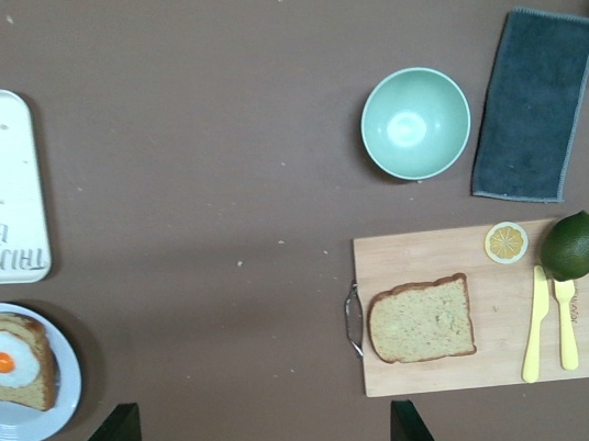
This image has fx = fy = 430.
the slice at (420, 323) width estimate	14.1 cm
the slice at (420, 323) depth from viewpoint	60.1 cm
viewer distance to the cutting board at (420, 257)	58.6 cm
estimated 3D distance, the cutting board at (420, 257) to the fried egg at (4, 359)	59.1 cm
